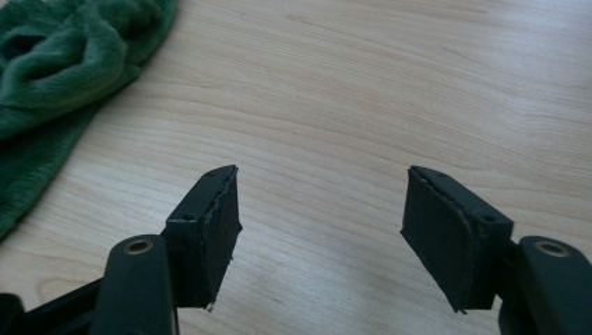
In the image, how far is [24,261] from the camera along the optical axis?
0.131 m

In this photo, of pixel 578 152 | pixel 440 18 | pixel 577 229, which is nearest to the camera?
pixel 577 229

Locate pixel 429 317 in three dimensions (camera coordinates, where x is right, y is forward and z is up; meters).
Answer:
(0.051, 0.114, -0.057)

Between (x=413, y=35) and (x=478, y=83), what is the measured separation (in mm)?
58

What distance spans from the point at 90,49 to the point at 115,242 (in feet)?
0.343

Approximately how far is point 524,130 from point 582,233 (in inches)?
2.33

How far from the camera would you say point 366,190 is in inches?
5.76

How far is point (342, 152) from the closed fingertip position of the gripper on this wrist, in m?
0.052

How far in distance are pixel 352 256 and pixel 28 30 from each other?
0.757 ft

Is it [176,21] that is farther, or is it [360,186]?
[176,21]

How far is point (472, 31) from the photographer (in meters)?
0.216

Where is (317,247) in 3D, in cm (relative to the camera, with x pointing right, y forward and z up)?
(1.0, 13.1, -3.5)

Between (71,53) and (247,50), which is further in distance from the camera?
(247,50)

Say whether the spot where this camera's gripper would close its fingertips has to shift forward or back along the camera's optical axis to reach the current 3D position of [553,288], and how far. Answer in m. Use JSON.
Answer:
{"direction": "back", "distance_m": 0.059}

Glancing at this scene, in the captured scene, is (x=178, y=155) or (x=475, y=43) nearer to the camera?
(x=178, y=155)

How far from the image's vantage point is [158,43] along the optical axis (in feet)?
0.715

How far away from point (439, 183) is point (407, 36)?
0.546 ft

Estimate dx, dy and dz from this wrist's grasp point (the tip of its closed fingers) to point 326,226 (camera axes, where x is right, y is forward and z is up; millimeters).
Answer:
(5, 24, -20)

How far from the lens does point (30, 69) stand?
0.152 metres

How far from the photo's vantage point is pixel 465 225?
2.76 inches

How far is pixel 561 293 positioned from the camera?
0.052 m

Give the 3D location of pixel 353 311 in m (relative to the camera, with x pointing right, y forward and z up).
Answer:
(0.022, 0.116, -0.056)

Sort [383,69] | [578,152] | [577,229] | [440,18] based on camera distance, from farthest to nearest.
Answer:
[440,18] → [383,69] → [578,152] → [577,229]

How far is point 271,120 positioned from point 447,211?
0.380 feet

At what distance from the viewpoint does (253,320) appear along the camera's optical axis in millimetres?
115

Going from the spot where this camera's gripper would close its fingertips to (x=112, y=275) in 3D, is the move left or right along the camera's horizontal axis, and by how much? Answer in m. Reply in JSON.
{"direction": "left", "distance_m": 0.043}

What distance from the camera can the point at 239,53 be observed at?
0.688 ft
